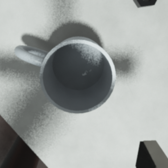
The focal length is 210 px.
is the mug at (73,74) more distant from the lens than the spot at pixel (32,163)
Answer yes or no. no
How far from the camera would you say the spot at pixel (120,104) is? The camera's distance to the spot at pixel (120,104) comes out to 285 millimetres.
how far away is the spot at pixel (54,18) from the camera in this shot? From the viewpoint of this photo, the spot at pixel (54,18) is 255 millimetres away.
